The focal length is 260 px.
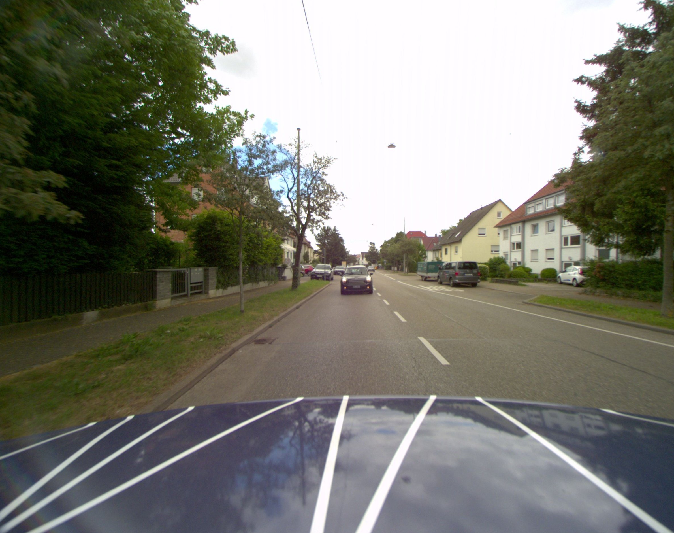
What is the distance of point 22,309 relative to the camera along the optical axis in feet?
16.8

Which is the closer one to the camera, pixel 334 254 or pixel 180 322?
pixel 180 322

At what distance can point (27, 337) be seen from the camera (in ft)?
16.9

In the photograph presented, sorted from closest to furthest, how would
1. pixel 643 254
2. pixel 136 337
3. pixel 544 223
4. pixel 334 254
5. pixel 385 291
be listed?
pixel 136 337, pixel 643 254, pixel 385 291, pixel 544 223, pixel 334 254

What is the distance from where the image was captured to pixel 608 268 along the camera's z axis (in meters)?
11.1

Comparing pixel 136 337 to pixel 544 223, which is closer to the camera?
pixel 136 337

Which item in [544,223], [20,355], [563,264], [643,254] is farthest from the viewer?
[544,223]

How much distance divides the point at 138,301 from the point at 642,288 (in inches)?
708

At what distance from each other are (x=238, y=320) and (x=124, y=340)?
2.46 metres

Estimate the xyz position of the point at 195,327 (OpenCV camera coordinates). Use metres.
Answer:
(-3.37, 1.47, 6.32)

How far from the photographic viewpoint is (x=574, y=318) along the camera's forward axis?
801cm

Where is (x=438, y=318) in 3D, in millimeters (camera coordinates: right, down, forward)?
(3159, 1608, 7862)

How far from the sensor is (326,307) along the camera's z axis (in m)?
10.6

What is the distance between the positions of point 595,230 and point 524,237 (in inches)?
727

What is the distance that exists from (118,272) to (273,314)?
13.8 feet

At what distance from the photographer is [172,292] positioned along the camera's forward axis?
919cm

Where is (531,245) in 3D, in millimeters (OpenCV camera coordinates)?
(21194, -2262, 27130)

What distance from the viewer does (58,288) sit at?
5.64 meters

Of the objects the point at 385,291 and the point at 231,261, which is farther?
the point at 385,291

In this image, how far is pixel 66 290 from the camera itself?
5.81 meters

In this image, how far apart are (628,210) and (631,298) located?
12.2 feet

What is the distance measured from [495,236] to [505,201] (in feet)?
17.8

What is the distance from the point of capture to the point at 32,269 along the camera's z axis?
5.19 m
